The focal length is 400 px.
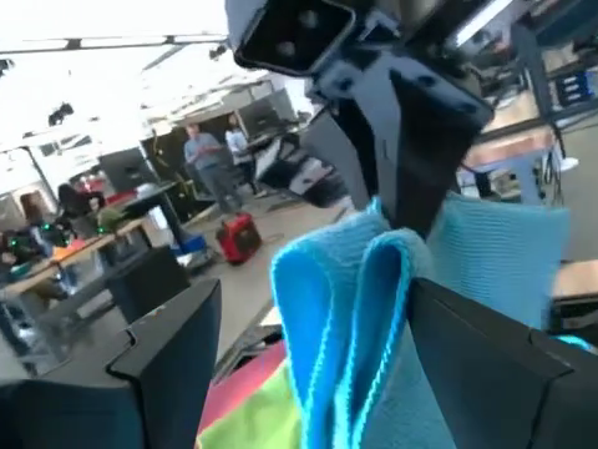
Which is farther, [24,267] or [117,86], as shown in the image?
[117,86]

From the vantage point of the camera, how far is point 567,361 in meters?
0.064

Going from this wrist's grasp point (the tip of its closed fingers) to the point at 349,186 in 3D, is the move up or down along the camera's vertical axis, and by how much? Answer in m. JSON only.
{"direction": "up", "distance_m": 0.038}

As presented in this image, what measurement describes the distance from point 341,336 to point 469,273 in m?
0.060

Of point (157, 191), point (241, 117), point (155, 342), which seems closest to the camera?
point (155, 342)

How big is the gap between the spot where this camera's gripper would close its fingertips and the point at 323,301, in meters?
0.019

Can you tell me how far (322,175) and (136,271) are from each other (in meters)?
3.299

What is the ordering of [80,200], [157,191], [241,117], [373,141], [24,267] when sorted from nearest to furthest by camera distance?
[373,141], [24,267], [80,200], [157,191], [241,117]

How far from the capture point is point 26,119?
4.140 metres

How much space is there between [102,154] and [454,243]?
495.6 centimetres

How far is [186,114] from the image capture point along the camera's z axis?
4.998 meters

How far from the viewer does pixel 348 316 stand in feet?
0.405

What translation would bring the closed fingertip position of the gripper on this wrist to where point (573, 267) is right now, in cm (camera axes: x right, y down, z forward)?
(33.5, 3.3, 40.0)

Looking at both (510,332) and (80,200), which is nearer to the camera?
(510,332)

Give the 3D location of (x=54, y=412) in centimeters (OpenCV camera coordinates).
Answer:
(-2.4, 1.8, 3.8)

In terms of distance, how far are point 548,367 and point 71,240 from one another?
13.392ft

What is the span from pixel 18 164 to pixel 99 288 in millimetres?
1824

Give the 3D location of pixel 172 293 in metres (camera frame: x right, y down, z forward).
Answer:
(-1.115, 0.608, 3.504)

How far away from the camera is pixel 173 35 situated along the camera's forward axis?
4.478 metres

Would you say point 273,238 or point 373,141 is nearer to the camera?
point 373,141

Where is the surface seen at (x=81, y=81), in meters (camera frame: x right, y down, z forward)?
(-2.444, -1.603, 4.427)

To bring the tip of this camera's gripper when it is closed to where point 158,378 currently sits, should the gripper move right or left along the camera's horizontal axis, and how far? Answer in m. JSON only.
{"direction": "left", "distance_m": 0.028}

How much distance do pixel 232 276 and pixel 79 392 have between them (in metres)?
3.881

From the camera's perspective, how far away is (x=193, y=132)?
4964 mm

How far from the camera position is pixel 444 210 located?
154 mm

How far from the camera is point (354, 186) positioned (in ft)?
0.613

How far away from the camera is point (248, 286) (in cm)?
349.1
